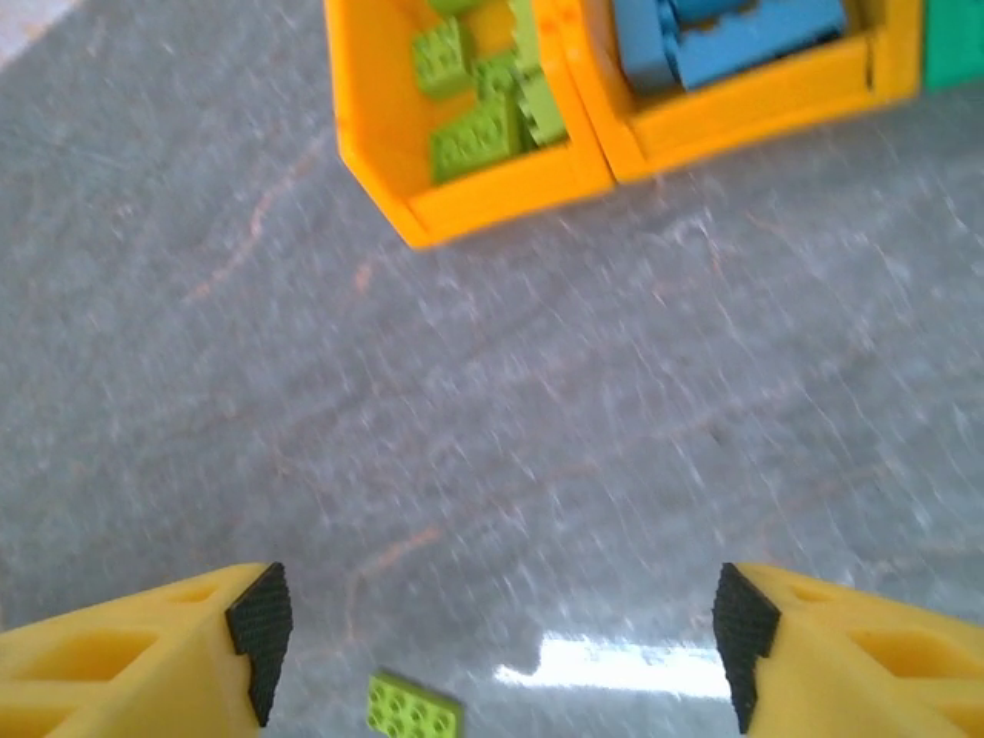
Question: I need to know whether the orange bin near 462,192 is less than 200 mm from the hand's fingertips. Answer in JSON.
Answer: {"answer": false}

Question: distance gripper fingertips→the lime lego near 412,711 in mm? Answer in JSON.
Answer: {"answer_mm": 323}

